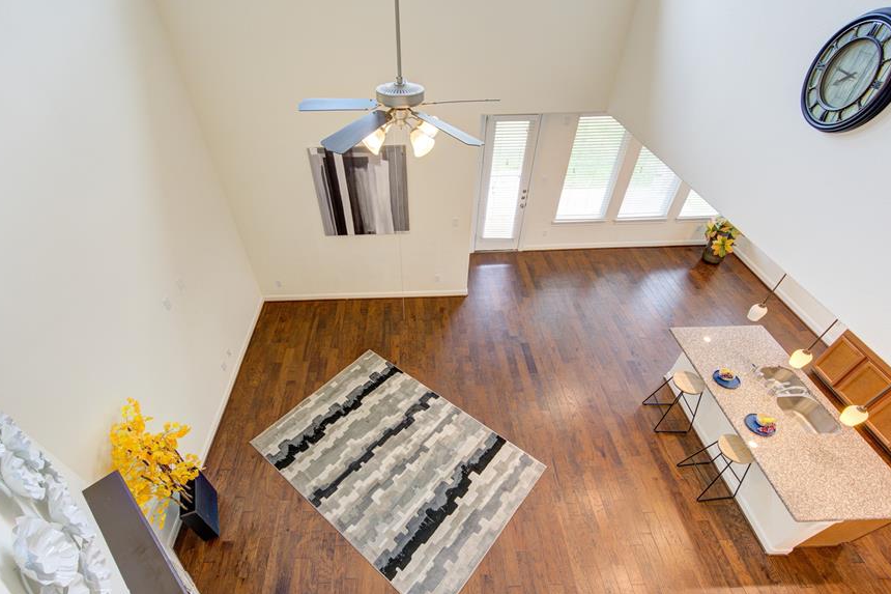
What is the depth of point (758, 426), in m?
3.309
